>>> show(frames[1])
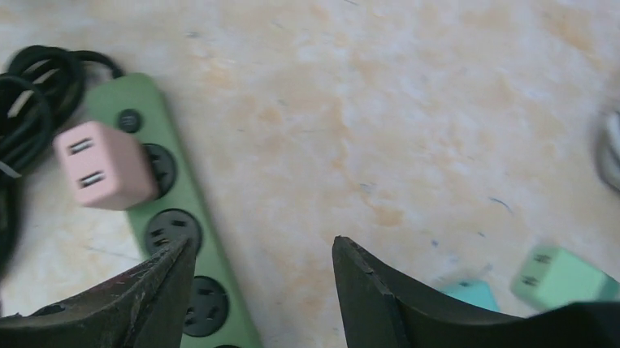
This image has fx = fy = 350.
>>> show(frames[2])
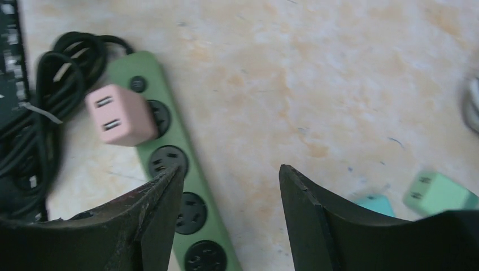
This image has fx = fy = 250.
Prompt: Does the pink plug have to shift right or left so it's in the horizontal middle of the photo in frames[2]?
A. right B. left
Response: A

